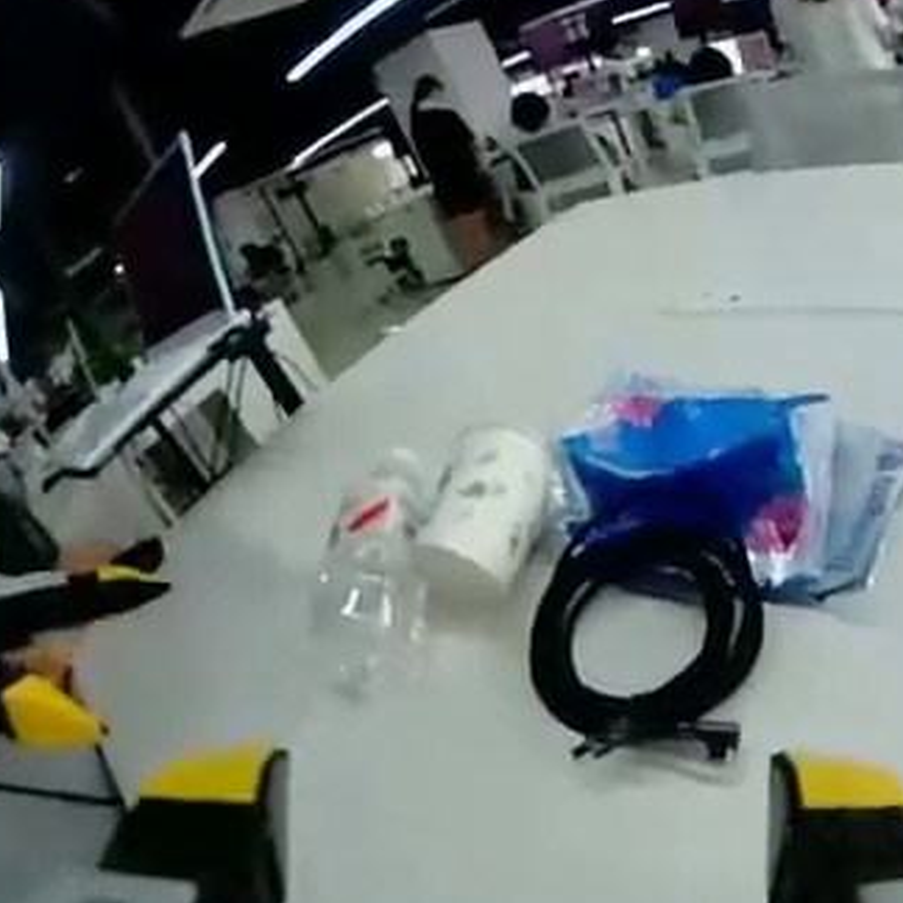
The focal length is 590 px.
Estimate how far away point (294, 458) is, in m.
0.59
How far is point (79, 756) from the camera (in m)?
0.32
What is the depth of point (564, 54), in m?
2.74
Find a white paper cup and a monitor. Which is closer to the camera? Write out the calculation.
White paper cup: pixel (480, 533), depth: about 28.0 cm
Monitor: pixel (171, 257), depth: about 60.0 cm
Depths: 28.0 < 60.0
Closer to the camera: white paper cup
